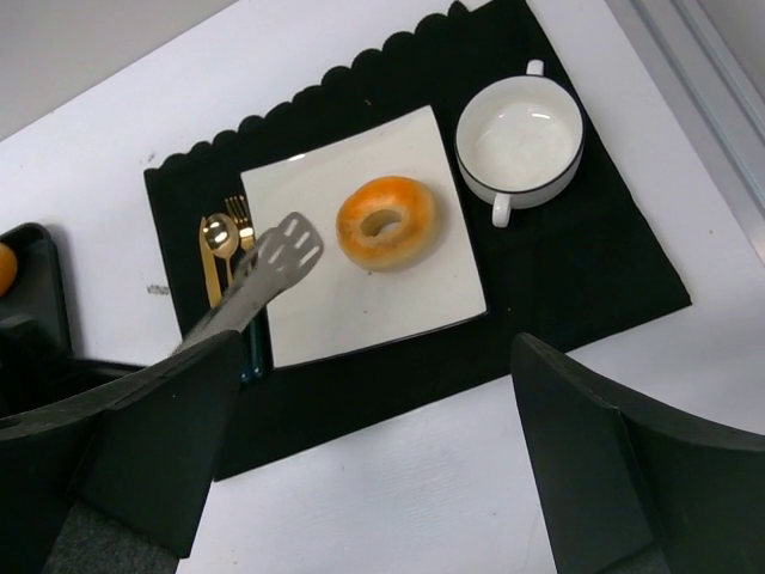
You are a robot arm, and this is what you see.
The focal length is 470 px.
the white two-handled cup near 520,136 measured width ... 11.1 cm.
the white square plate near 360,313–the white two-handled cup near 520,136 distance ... 21.9 cm.
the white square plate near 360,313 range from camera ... 44.5 cm.
